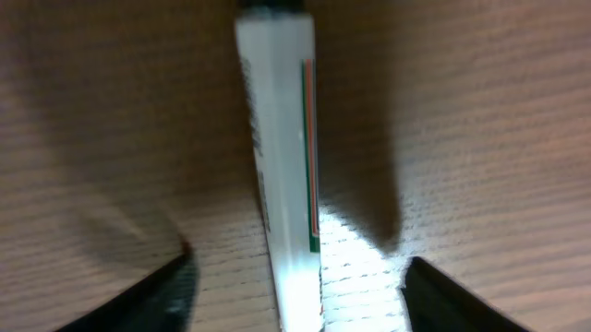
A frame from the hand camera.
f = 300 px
> I'm checking: the spot at (272, 186) further than 5 in from the camera?
no
> The spot at (225, 205) — depth, in inches? Reply in plain English.
Along the camera's viewing axis, the spot at (225, 205) is 3.5 in out.
> From this vantage point, how far off is the spot at (117, 302), in inches? Reply in plain English.
The picture puts the spot at (117, 302) at a depth of 2.5 in.
> Kindly provide the distance between the spot at (117, 302) and the spot at (272, 186). [inches] Reply in plain English.
The actual distance between the spot at (117, 302) and the spot at (272, 186) is close to 1.6 in.
> I want to know how far the spot at (344, 79) is from the camera. [inches] Reply in plain English.
From the viewpoint of this photo, the spot at (344, 79) is 3.0 in away.
> What's the depth to the spot at (198, 131), in inches? Reply in plain English.
Measured from the camera, the spot at (198, 131) is 3.1 in away.
